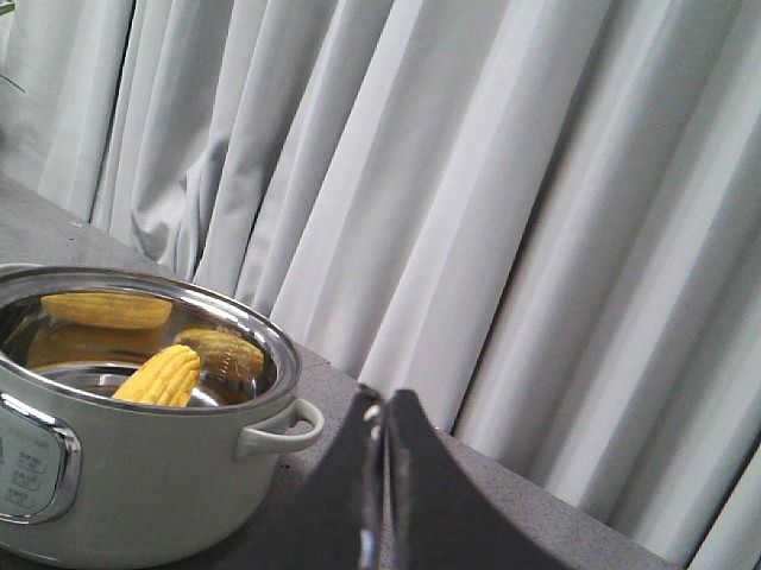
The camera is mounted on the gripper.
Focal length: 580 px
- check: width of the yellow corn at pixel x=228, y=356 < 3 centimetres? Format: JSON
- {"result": false}
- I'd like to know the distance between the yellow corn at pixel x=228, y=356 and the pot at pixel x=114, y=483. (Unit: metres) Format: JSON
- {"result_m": 0.202}
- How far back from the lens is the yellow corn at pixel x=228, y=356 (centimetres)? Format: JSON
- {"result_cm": 54.1}
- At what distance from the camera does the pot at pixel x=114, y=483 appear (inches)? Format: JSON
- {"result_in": 13.6}
